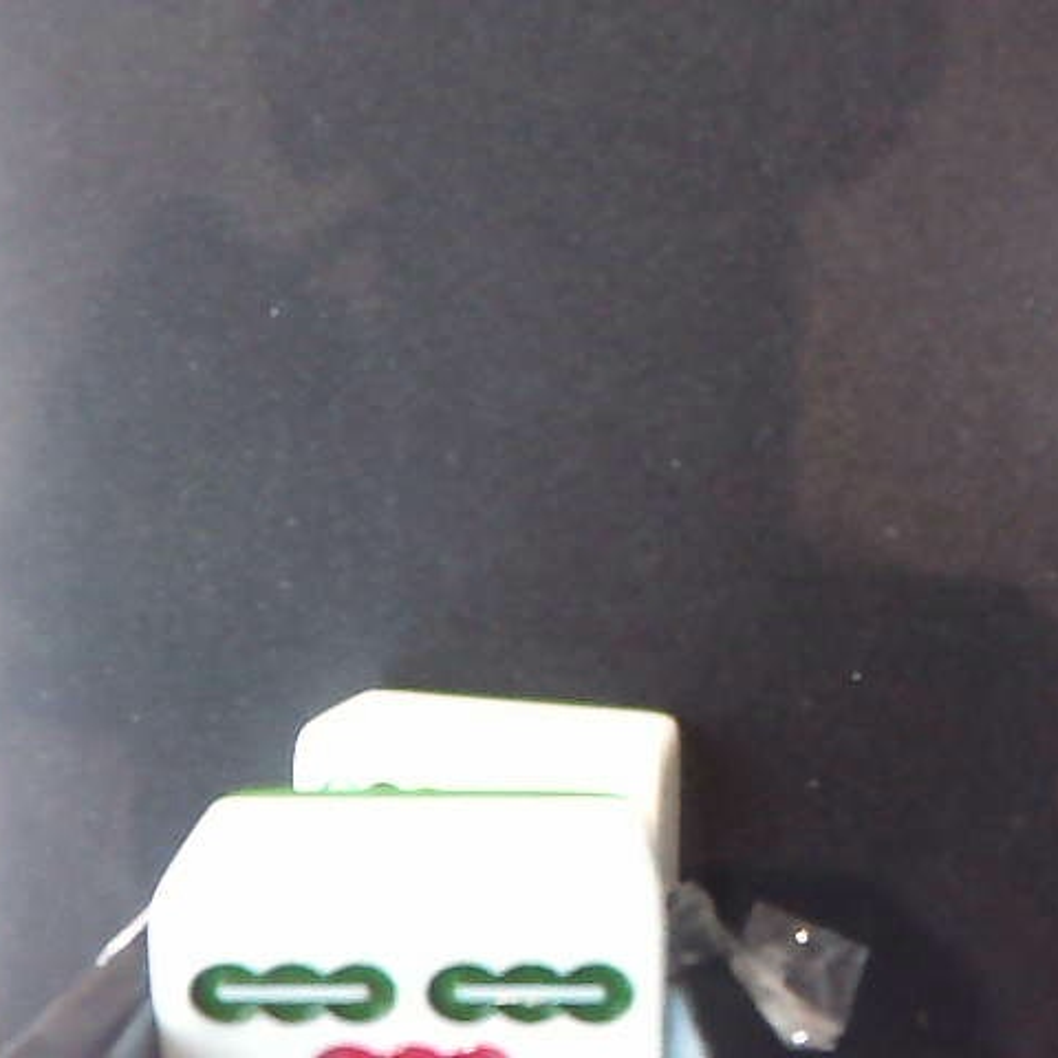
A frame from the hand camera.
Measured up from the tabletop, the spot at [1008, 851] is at zero centimetres.
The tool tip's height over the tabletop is four centimetres.
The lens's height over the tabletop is twelve centimetres.
